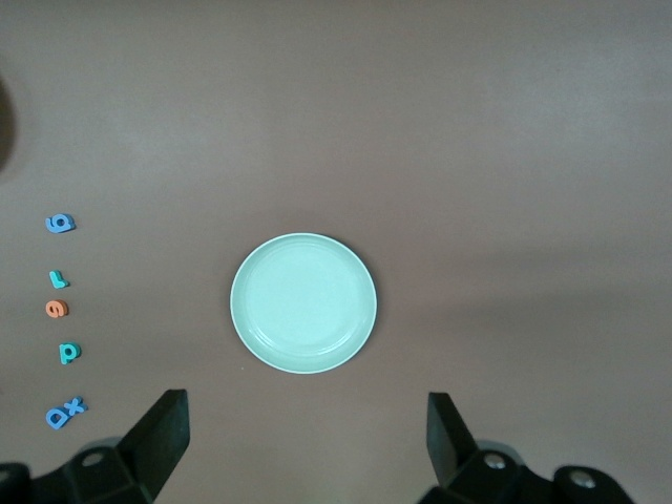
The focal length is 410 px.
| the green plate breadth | 0.20 m |
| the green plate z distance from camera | 0.57 m |
